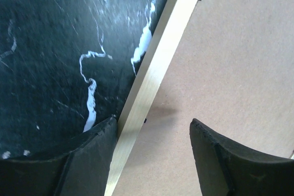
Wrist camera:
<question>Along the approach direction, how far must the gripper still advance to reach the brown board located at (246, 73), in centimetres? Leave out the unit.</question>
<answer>6</answer>
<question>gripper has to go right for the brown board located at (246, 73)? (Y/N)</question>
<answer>Y</answer>
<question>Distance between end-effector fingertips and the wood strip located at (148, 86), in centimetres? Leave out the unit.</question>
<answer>3</answer>
